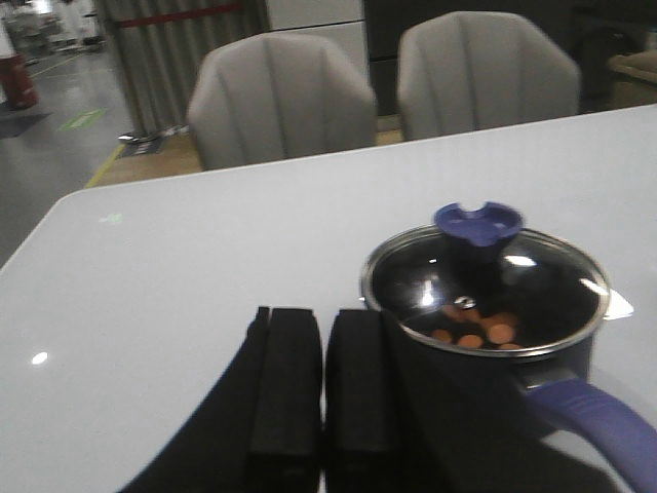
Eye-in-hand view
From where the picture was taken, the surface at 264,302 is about 53 cm away.
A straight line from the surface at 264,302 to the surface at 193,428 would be 46 cm long.
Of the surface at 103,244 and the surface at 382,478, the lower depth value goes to the surface at 382,478.
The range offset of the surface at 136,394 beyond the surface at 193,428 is 35 cm.
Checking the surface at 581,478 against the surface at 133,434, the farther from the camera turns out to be the surface at 133,434.
